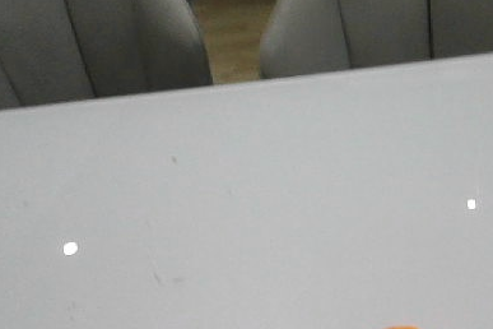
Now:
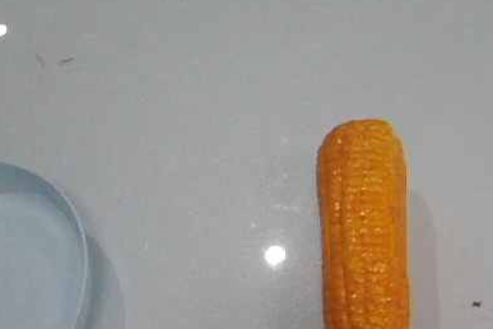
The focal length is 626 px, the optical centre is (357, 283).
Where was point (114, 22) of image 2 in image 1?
[214, 253]
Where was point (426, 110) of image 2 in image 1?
[446, 322]
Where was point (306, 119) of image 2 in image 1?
[355, 325]
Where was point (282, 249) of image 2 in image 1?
out of view
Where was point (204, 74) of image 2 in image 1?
[279, 291]
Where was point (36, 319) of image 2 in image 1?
out of view
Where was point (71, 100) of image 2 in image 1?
[178, 307]
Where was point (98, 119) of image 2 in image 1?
[198, 321]
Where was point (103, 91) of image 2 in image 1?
[203, 301]
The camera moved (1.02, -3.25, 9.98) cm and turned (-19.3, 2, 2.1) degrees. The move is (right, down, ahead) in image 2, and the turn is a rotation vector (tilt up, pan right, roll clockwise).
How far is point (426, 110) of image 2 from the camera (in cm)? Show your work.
Same point in image 1: (446, 322)
Lens distortion: small
With the camera's turn undone = (446, 322) rotated by (19.3, -2, -2.1) degrees = (424, 104)
Disparity in y = 104 − 110 = -6 px, too small to triangulate
Estimated depth ≈ 36.1 cm
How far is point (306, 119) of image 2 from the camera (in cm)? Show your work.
Same point in image 1: (355, 325)
Lens distortion: small
With the camera's turn undone = (355, 325) rotated by (19.3, -2, -2.1) degrees = (330, 110)
Disparity in x = 330 − 306 = 24 px
Pixels from centre = 330 − 357 = -27 px
Depth = (focal length × move right − pixels from centre × move ahead) ÷ disparity = (626 × 1.02 − (-27) × 9.98) ÷ 24 = (638.52 − (-269.46)) ÷ 24 = 907.98 ÷ 24 = 37.8 cm
